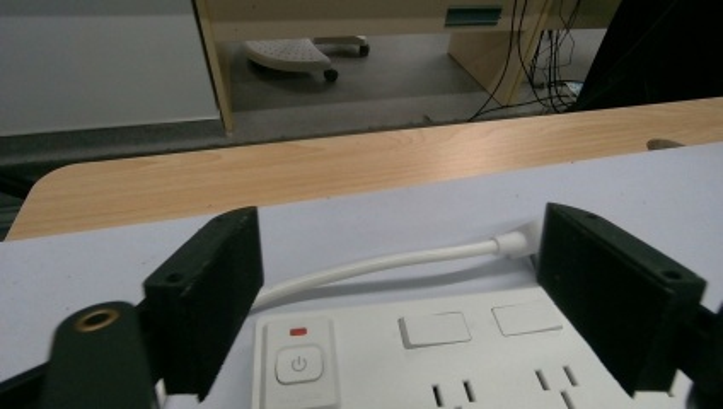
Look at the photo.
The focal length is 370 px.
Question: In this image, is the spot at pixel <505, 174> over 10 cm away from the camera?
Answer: Yes

